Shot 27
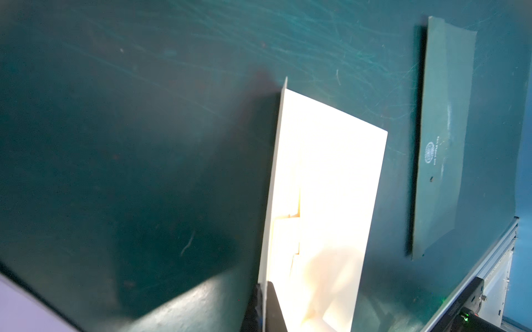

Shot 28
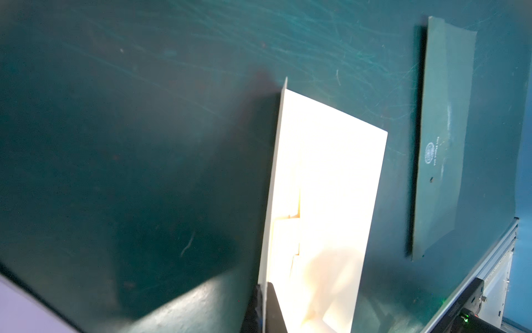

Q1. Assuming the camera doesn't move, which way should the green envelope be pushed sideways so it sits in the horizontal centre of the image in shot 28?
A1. Left.

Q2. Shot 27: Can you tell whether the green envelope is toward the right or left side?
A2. Right.

